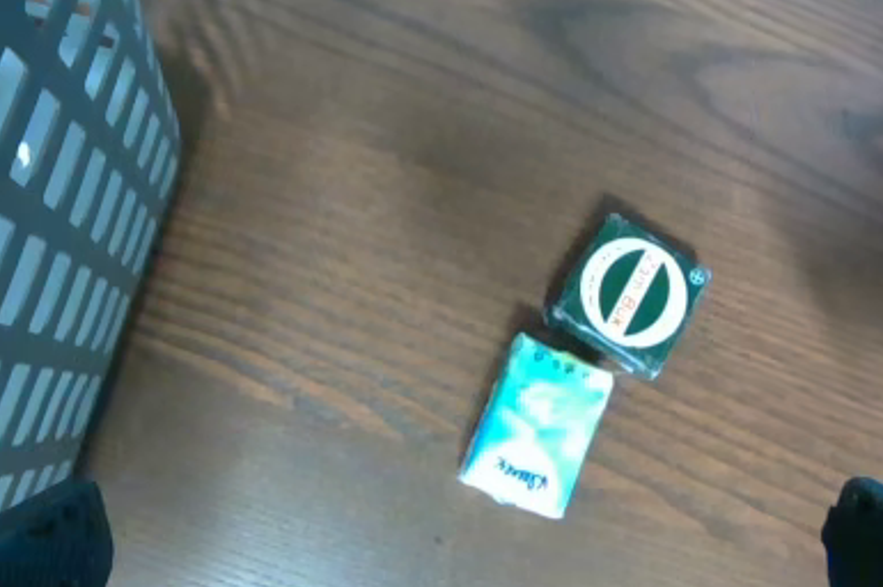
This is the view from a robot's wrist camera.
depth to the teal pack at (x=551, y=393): 14.0 in
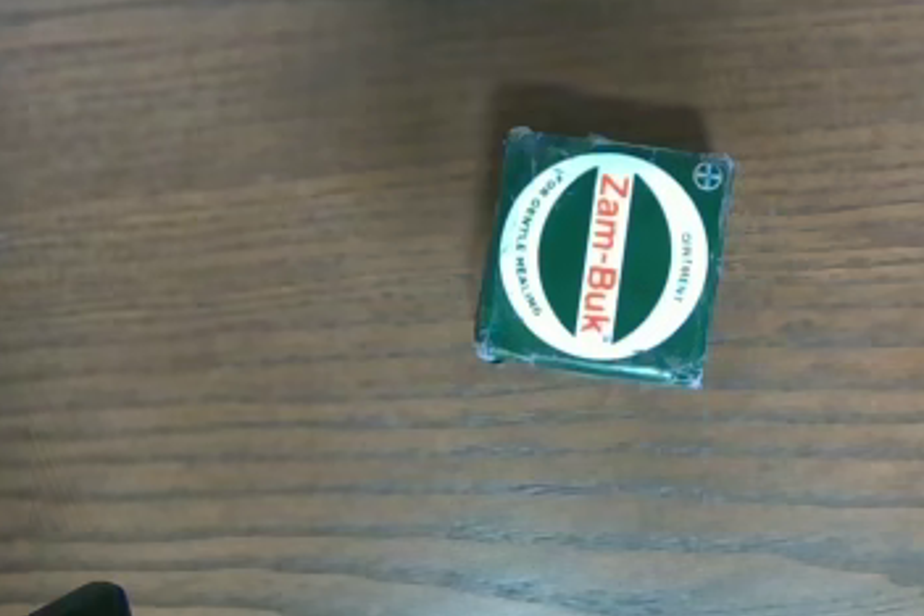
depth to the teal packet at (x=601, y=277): 9.1 in
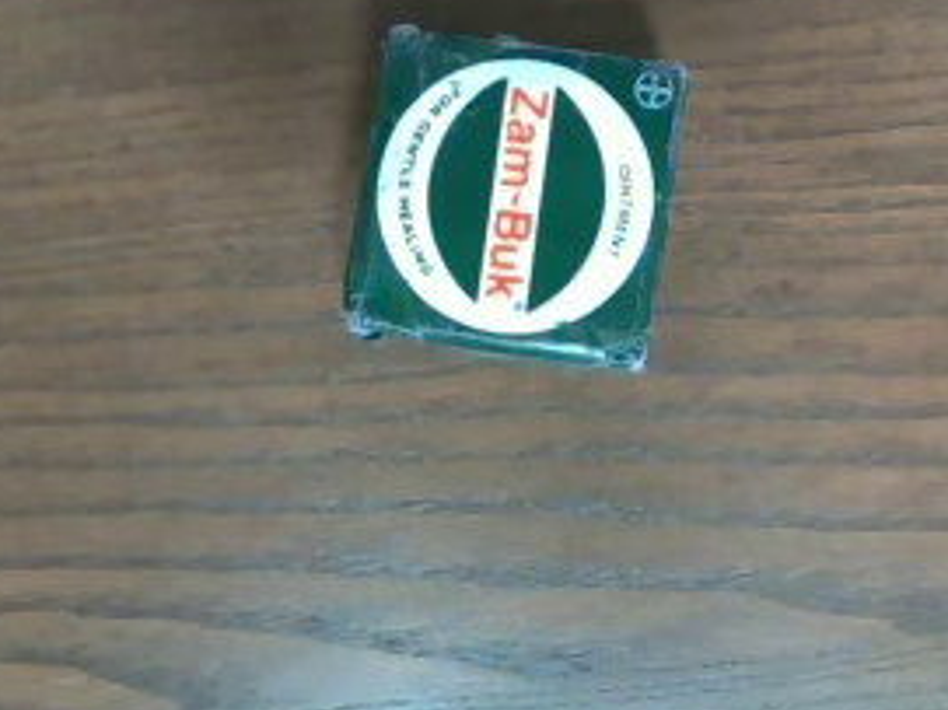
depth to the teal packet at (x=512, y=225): 9.1 in
